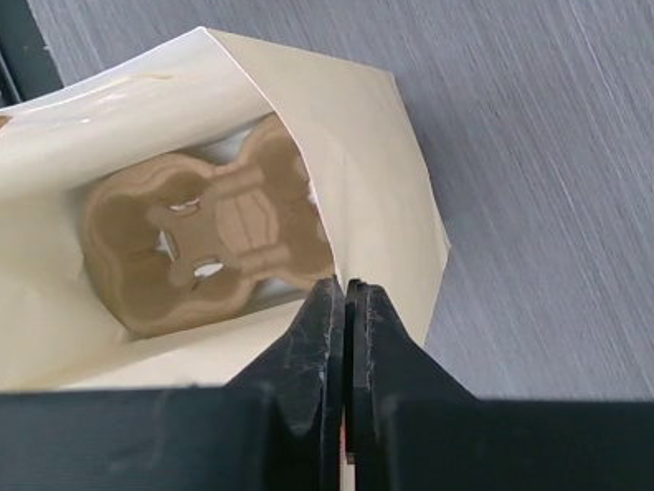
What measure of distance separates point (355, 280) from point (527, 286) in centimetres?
31.1

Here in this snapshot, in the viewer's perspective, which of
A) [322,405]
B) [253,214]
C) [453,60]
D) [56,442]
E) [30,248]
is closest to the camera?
[56,442]

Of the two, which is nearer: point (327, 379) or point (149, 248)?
point (327, 379)

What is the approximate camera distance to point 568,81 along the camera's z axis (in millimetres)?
410

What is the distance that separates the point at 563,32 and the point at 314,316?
362 millimetres

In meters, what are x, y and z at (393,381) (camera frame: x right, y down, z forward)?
(0.009, 0.018, 0.087)

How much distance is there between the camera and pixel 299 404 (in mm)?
79

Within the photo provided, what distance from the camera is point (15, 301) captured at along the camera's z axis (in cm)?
30.7

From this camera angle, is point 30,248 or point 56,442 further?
point 30,248

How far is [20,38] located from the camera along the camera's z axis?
44.7cm

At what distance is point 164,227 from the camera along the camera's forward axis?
357mm

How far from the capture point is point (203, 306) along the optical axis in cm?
36.8

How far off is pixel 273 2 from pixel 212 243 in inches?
6.81

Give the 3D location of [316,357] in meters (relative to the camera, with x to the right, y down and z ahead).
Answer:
(-0.001, 0.016, 0.096)

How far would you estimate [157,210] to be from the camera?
1.141 feet

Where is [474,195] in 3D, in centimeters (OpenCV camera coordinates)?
(9.8, -3.3, 42.4)

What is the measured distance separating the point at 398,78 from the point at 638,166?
0.168m

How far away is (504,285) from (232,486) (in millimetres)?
411

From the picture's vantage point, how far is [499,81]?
16.29 inches

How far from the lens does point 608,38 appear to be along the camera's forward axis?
0.404 metres

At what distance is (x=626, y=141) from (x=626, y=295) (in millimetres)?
102

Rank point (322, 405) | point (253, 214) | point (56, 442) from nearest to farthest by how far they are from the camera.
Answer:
point (56, 442) → point (322, 405) → point (253, 214)

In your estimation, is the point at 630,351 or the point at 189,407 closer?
the point at 189,407
